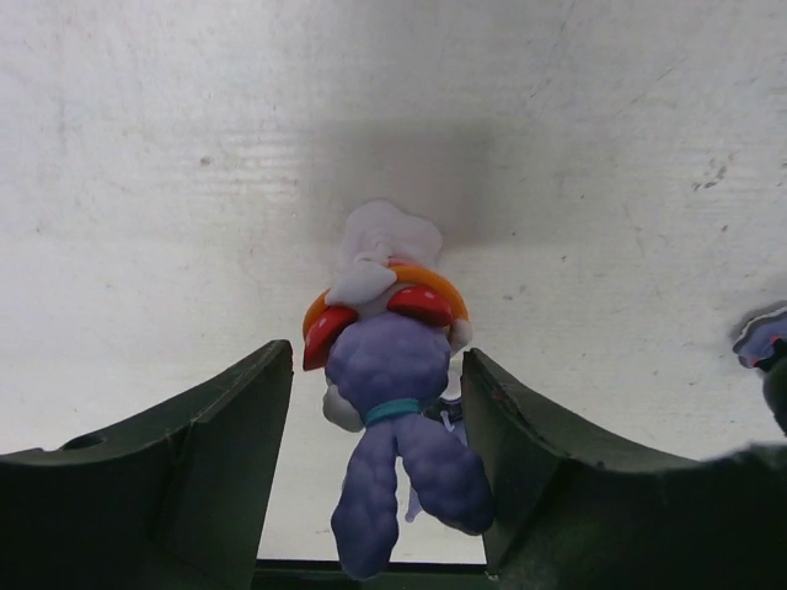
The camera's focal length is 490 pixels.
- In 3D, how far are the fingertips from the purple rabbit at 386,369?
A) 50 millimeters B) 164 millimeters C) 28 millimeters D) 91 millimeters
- C
